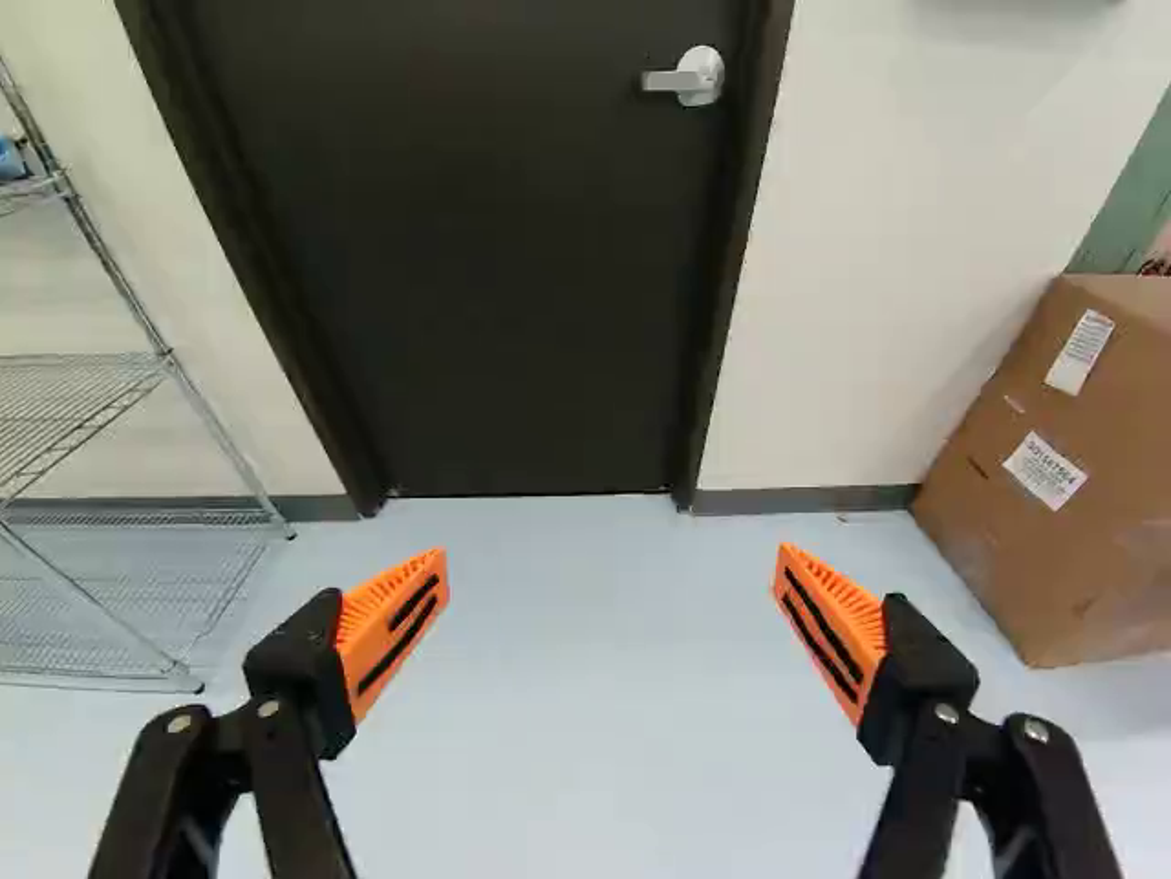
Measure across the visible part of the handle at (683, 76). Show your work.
True size ≈ 13.0 cm
Edge pixels: (641, 76), (723, 76)
Size in the image = 723 - 641 = 82 px
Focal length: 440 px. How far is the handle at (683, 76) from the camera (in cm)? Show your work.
Distance = focal length * true size / size in the image = 440 * 13.0 / 82 = 69.8 cm
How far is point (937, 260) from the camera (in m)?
0.87
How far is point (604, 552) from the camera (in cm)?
115.8
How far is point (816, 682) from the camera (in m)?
0.90
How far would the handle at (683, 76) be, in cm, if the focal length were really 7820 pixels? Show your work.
Distance = focal length * true size / size in the image = 7820 * 13.0 / 82 = 1239.8 cm
